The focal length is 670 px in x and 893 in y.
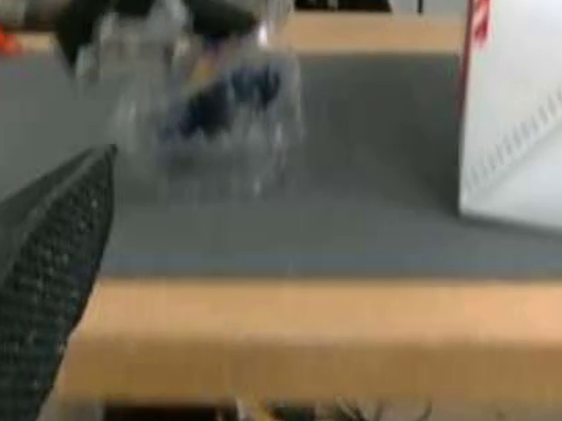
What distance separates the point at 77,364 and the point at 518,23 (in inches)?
8.61

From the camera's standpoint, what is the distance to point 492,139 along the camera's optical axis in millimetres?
315

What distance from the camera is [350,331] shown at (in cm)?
25.8

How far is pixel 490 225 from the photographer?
32.7 centimetres

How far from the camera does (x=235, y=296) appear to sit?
28.0 cm

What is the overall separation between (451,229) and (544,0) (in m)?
0.093

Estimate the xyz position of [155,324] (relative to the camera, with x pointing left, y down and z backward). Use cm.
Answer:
(4.7, 3.3, -26.5)

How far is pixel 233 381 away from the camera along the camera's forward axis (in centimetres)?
26.1

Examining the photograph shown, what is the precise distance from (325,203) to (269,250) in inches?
2.12

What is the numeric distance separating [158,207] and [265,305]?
101mm

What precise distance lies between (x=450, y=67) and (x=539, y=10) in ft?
1.053

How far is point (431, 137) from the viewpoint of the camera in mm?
441

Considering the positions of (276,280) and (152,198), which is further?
(152,198)

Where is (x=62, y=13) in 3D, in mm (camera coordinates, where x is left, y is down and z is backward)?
(93, -64, -291)

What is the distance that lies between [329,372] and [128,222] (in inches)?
5.12

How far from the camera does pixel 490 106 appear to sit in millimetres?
312

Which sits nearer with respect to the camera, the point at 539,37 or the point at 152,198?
the point at 539,37

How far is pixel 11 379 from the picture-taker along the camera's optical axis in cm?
8.8

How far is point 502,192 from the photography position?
321 mm

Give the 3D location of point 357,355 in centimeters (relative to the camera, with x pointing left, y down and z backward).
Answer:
(-2.9, 4.1, -25.5)
